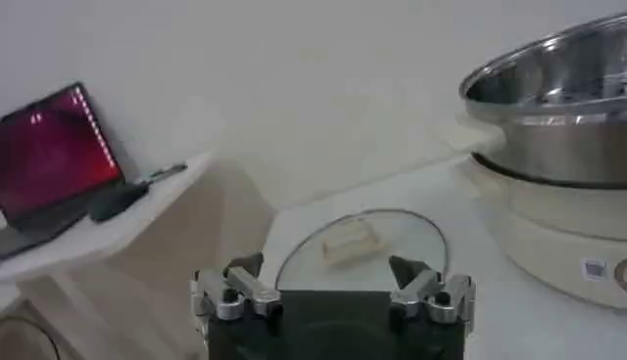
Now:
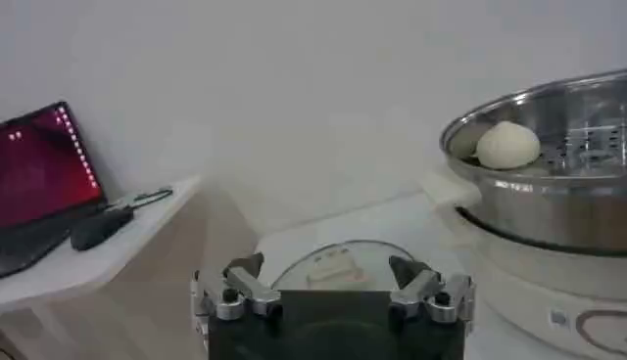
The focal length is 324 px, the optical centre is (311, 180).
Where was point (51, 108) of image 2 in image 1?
[67, 89]
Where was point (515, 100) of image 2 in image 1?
[544, 46]
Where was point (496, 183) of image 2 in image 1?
[523, 121]
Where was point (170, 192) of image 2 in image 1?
[185, 167]
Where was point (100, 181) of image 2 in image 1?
[118, 160]
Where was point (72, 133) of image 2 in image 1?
[88, 114]
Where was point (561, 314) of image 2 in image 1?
[598, 264]
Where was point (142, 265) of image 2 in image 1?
[162, 244]
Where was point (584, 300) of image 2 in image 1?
[623, 245]
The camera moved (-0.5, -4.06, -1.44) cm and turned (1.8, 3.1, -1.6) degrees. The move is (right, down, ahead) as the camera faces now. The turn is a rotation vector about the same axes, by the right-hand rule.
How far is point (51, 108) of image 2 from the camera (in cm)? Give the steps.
Same point in image 1: (67, 89)
Lens distortion: small
With the camera's turn undone = (67, 89) rotated by (-1.8, -3.1, 1.6) degrees = (43, 89)
Parallax in y = 89 - 108 = -19 px
Pixels from centre = 89 - 180 = -91 px
Depth = (focal length * move down - pixels from centre * move ahead) / parallax = (324 * (-4.06) - (-91) * (-1.44)) / (-19) = (-1315.44 - 131.04) / (-19) = -1446.48 / (-19) = 76.1 cm
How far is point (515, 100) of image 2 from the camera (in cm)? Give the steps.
Same point in image 1: (544, 46)
Lens distortion: small
With the camera's turn undone = (544, 46) rotated by (-1.8, -3.1, 1.6) degrees = (519, 68)
Parallax in y = 68 - 100 = -32 px
Pixels from centre = 68 - 180 = -112 px
Depth = (focal length * move down - pixels from centre * move ahead) / parallax = (324 * (-4.06) - (-112) * (-1.44)) / (-32) = (-1315.44 - 161.28) / (-32) = -1476.72 / (-32) = 46.1 cm
